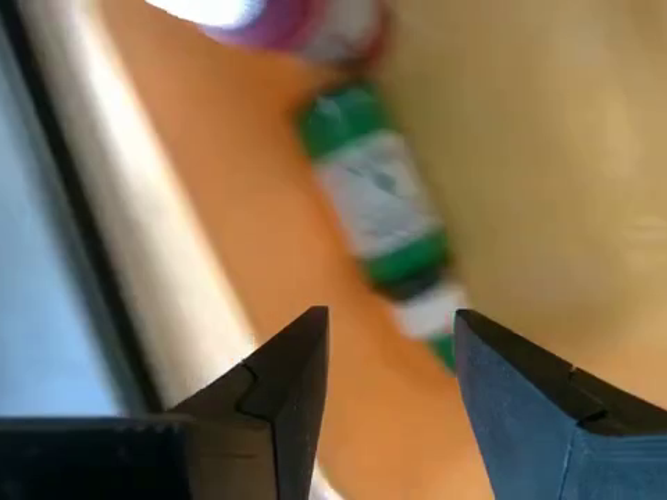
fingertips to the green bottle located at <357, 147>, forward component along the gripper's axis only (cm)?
Something like 7 cm.
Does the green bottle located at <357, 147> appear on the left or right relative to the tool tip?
Easy: left.
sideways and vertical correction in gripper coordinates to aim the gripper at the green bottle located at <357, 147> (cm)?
It's 1 cm left and 4 cm up in the gripper's frame.
